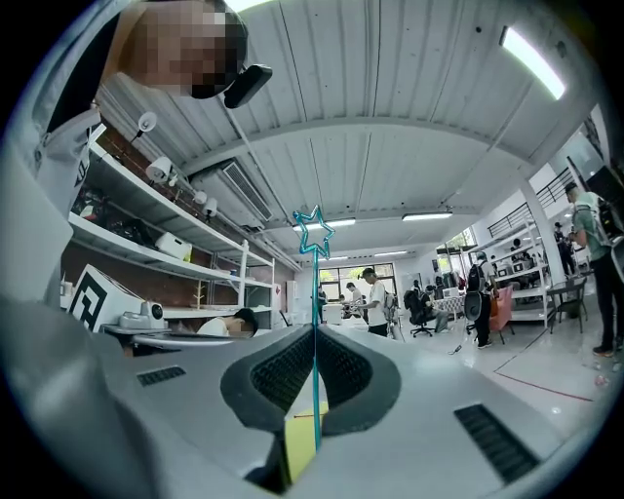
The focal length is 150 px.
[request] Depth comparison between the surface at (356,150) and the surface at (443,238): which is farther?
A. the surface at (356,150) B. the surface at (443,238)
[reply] B.
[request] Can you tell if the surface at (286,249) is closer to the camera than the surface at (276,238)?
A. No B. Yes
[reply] A.
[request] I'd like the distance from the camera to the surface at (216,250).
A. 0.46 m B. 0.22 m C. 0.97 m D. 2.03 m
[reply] D.
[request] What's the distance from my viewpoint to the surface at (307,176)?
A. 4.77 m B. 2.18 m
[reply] B.
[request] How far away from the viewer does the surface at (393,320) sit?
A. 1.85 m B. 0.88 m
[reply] A.
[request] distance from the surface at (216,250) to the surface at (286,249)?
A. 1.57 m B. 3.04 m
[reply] B.
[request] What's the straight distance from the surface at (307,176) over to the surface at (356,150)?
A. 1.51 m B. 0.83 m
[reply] B.
